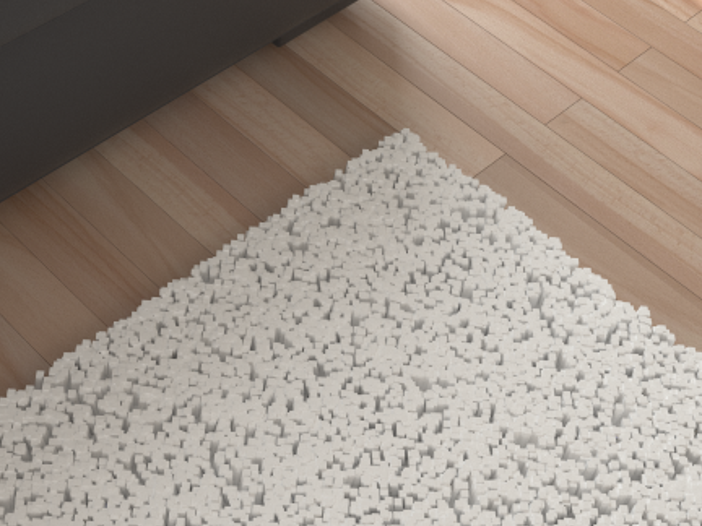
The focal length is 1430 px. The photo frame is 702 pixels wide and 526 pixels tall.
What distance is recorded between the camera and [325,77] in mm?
2048

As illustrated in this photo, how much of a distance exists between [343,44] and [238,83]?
0.59 feet

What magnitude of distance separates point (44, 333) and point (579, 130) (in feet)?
2.64

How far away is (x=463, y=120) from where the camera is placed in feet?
6.63

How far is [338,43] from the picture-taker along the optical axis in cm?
210

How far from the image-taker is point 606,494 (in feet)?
5.41

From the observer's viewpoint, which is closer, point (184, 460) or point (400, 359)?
point (184, 460)

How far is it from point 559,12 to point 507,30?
0.10 metres

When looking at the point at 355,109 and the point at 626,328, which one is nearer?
the point at 626,328

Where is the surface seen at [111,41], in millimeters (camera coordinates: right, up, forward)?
(-291, 270, 1718)

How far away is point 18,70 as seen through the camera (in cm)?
163

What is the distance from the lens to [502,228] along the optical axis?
1856mm

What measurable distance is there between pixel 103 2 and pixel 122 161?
0.30 m

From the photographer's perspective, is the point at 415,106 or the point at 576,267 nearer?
the point at 576,267

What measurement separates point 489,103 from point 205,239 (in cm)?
48

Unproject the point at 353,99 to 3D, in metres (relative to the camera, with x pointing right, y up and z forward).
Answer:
(0.00, 0.23, 2.03)

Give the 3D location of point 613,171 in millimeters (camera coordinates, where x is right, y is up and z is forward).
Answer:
(363, 128, 1986)

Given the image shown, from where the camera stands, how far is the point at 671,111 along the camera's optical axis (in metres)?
2.07

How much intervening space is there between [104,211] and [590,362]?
2.12ft

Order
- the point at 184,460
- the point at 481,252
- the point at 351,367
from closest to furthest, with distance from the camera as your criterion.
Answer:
the point at 184,460
the point at 351,367
the point at 481,252

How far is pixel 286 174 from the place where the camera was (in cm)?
193

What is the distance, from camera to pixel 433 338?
1.74m

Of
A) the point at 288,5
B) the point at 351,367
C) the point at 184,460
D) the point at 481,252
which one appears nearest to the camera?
the point at 184,460
